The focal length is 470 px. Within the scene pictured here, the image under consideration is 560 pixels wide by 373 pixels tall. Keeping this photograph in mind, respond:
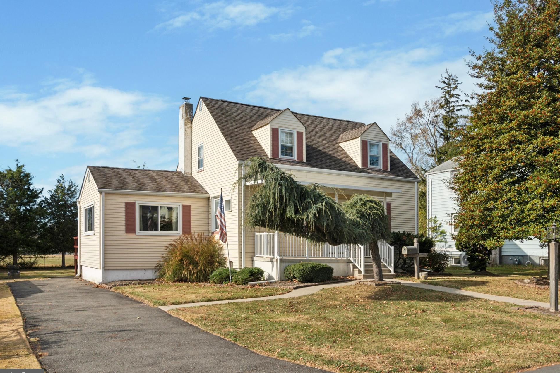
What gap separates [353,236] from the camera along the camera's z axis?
1269 centimetres

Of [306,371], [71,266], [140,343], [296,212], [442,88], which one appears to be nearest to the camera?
[306,371]

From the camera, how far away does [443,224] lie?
1249 inches

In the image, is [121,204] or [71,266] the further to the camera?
[71,266]

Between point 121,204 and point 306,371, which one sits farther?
point 121,204

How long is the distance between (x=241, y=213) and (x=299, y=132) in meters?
4.57

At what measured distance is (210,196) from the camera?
2101 cm

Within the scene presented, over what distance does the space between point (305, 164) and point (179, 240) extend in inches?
242

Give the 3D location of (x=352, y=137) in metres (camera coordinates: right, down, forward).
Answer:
(3.47, -2.39, 22.82)

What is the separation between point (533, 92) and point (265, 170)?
10112mm

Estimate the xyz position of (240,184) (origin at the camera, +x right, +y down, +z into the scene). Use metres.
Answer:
(-1.53, -0.09, 18.15)

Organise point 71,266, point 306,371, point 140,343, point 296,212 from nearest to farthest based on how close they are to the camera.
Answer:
1. point 306,371
2. point 140,343
3. point 296,212
4. point 71,266

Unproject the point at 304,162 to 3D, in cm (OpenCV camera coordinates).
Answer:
(105, -105, 2037)

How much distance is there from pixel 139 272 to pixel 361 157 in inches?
443

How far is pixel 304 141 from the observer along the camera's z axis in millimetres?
20519

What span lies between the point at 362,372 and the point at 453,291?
28.5 ft

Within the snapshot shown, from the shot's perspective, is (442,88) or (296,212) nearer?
(296,212)

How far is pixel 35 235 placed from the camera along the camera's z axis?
30892 millimetres

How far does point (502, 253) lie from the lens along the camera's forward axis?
29295 millimetres

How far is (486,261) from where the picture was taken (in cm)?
2204

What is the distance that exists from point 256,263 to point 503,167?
961cm

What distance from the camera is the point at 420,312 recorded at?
10797 mm

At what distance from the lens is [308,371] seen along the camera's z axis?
6484 mm
